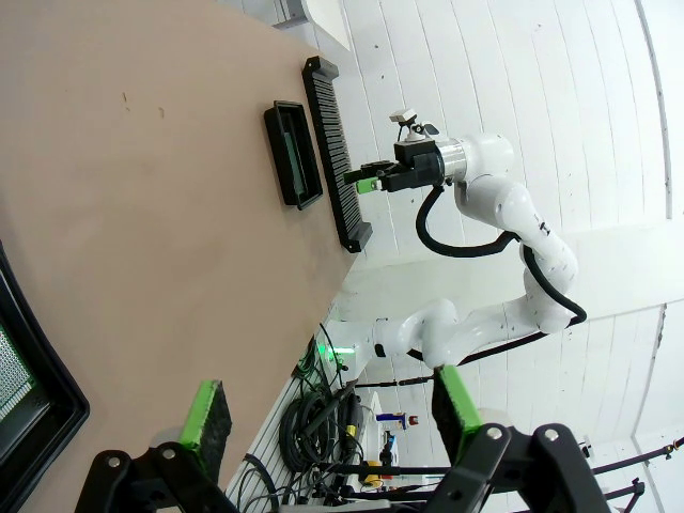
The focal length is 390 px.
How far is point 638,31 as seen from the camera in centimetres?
140.3

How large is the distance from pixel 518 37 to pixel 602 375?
2122 mm

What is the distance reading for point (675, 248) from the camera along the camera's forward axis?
1.638m

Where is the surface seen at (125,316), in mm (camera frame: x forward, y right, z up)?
(291, -184, -48)

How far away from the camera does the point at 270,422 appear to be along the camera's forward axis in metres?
0.777

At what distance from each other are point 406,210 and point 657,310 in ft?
5.715

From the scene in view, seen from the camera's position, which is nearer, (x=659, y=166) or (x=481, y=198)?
(x=481, y=198)

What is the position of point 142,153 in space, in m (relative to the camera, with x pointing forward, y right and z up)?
(0.330, -0.193, 0.104)

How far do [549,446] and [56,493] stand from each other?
29.6cm

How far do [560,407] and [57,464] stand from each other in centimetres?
276.2

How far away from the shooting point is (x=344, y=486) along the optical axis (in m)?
0.965

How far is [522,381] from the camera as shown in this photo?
220.9cm

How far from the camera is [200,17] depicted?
432 millimetres

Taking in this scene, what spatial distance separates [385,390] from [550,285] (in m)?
1.848

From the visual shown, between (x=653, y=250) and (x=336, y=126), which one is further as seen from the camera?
(x=653, y=250)

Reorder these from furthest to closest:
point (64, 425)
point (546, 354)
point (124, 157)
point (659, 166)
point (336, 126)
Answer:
point (546, 354) → point (659, 166) → point (336, 126) → point (124, 157) → point (64, 425)

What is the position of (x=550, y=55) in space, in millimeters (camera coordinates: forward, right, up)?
(1633, 1107, 1089)

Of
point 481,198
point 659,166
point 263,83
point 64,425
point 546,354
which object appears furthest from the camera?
point 546,354

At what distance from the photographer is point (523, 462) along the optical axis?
0.088m

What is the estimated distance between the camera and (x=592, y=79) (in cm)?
160.6

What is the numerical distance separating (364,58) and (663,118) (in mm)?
1750

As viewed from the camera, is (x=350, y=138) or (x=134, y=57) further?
(x=350, y=138)

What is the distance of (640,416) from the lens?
206.1cm
